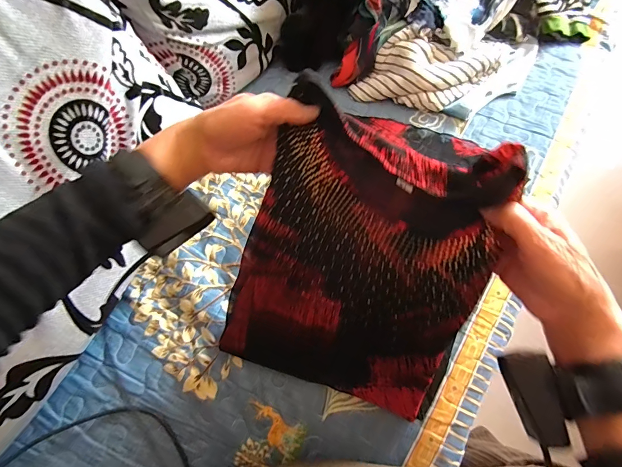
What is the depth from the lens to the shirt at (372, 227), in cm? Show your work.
Edge pixels: (412, 125), (328, 387)
Real size across the view: about 27.8 cm
Size in pixels = sqrt((412 - 328)^2 + (387 - 125)^2) = 275 px
Focal length: about 350 px
Distance = focal length * real size / size in pixels = 350 * 27.8 / 275 = 35.4 cm
